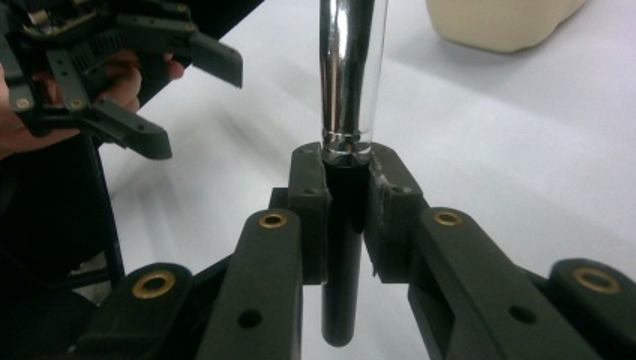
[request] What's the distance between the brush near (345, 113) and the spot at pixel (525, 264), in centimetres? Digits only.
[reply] 11.0
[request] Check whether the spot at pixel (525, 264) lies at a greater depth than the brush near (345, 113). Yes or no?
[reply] Yes
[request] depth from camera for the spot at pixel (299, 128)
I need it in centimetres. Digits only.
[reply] 26.4
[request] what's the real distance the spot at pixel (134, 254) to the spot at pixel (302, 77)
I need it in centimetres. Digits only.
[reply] 21.4
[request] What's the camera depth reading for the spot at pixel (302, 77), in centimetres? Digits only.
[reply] 30.4
